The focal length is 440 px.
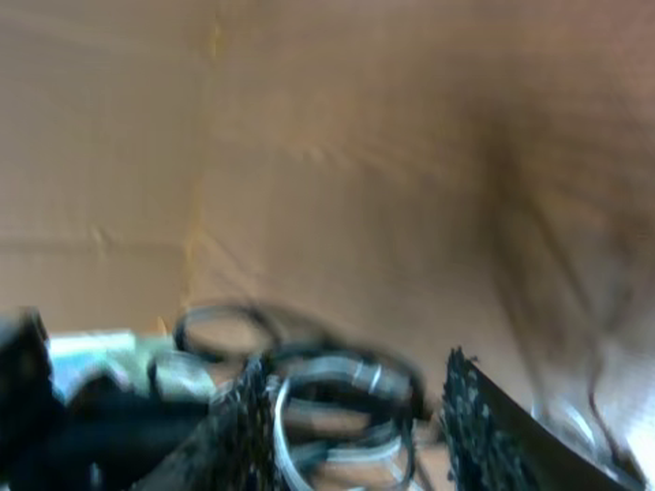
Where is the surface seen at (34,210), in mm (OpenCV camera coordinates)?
(-540, -64, 831)

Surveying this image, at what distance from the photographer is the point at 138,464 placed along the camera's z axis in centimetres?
22.7

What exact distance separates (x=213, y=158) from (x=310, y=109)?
0.376 metres

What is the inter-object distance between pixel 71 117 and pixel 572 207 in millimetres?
850

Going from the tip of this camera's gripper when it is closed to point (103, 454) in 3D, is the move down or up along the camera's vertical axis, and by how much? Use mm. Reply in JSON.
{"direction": "down", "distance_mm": 68}

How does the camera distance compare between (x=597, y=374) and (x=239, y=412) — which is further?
(x=597, y=374)

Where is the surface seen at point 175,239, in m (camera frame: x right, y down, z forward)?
(-0.329, -0.013, 0.972)

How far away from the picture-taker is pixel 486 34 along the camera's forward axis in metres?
0.325

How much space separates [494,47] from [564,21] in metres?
0.053

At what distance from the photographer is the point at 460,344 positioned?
33.7 centimetres

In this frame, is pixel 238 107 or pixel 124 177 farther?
pixel 124 177

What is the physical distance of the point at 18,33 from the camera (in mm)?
745

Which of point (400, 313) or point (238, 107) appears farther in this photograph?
point (238, 107)

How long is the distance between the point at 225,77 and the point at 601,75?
700 mm

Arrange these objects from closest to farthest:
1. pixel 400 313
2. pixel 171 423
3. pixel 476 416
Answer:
pixel 476 416 → pixel 171 423 → pixel 400 313

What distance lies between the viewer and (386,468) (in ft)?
1.287

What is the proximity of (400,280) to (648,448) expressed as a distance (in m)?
0.214

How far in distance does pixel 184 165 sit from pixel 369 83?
0.593 meters

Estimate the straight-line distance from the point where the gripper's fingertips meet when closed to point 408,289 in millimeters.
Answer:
301

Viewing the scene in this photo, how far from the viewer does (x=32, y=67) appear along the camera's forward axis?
0.767m

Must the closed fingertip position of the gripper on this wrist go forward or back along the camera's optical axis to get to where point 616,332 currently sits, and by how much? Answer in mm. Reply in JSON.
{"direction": "forward", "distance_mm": 147}

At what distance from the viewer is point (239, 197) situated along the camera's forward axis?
0.739 meters

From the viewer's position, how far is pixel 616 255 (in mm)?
244

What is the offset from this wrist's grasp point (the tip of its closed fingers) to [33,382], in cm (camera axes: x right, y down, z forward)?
(-15.6, 3.7, 13.9)

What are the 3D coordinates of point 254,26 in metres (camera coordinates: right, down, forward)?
(-0.117, -0.353, 0.714)

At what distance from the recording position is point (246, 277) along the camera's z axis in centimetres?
70.5

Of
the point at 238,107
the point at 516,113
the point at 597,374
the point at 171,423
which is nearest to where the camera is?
the point at 171,423
